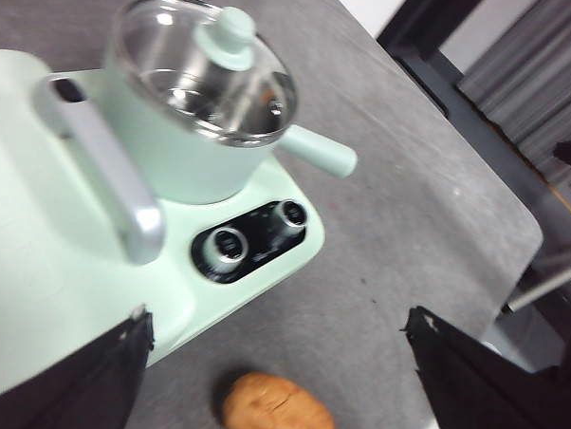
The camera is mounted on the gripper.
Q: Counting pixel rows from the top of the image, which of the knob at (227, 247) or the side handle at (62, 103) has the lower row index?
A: the side handle
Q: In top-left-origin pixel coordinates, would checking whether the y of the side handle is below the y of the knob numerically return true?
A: yes
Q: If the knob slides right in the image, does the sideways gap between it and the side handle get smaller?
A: no
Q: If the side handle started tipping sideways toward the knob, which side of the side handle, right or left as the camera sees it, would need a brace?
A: right
